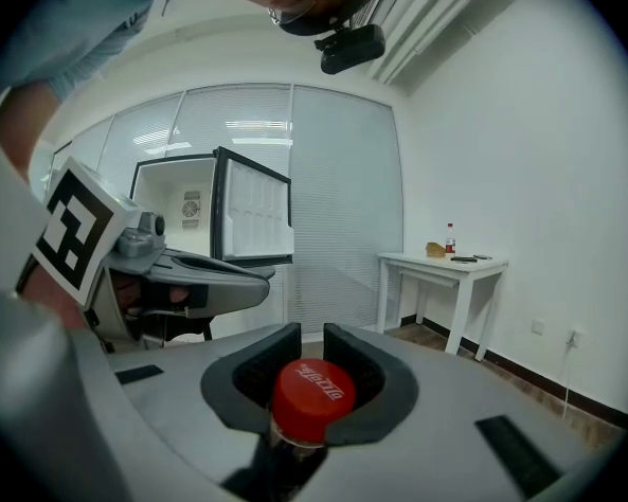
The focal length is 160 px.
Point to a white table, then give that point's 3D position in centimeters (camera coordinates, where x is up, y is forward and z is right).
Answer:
(443,263), at (-6.8, 69.5, 66.9)

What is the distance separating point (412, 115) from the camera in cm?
118.2

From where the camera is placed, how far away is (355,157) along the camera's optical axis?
123.0 cm

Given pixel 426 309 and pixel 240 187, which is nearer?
pixel 240 187

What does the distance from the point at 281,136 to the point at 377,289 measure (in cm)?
154.9

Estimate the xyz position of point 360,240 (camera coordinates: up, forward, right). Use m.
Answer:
(0.083, 1.292, 0.387)

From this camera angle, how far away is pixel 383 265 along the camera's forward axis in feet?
4.220

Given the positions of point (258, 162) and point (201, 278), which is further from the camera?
point (258, 162)

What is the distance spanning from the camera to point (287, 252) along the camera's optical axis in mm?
709

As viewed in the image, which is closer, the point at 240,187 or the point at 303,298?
the point at 240,187

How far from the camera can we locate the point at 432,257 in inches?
35.47

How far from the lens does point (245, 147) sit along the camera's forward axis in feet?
3.479

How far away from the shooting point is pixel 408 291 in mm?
1404

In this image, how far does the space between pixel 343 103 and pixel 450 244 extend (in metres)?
1.524

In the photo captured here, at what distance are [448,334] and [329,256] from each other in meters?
1.274

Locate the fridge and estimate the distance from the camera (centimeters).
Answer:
(179, 218), 64.2 centimeters

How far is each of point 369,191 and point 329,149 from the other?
1.583 feet

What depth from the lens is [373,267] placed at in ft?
4.376

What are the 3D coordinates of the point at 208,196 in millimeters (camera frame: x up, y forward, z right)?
(267, 681, -526)
